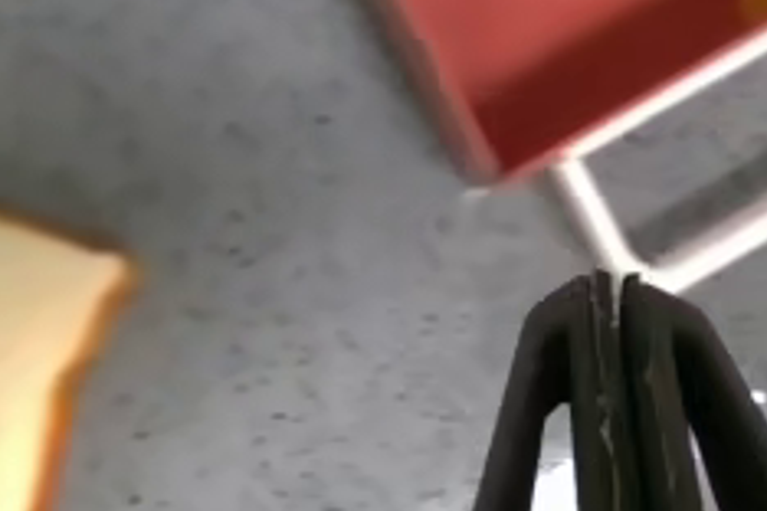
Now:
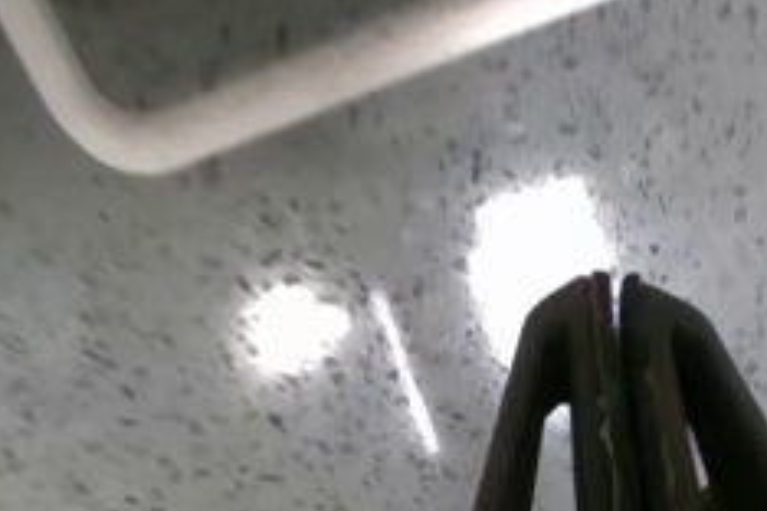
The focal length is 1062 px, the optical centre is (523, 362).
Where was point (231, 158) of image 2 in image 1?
[679, 293]
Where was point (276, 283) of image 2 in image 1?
hidden
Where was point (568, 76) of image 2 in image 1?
out of view
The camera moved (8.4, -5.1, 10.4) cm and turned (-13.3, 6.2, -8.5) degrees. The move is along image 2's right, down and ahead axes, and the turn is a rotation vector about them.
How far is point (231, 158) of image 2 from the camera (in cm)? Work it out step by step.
Same point in image 1: (679, 293)
Lens distortion: small
Corrected for the turn = (679, 293) rotated by (13.3, -6.2, 8.5) degrees = (594, 56)
Parallax in x = 594 - 231 = 363 px
Pixels from centre = 594 - 523 = 71 px
Depth = (focal length * move right - pixels from centre * move ahead) / parallax = (1062 * 8.4 - 71 * 10.4) / 363 = (8920.8 - 738.4) / 363 = 8182.4 / 363 = 22.5 cm
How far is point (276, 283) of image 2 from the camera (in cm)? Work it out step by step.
Same point in image 1: hidden, so can't triangulate
Estimated depth: about 23.5 cm
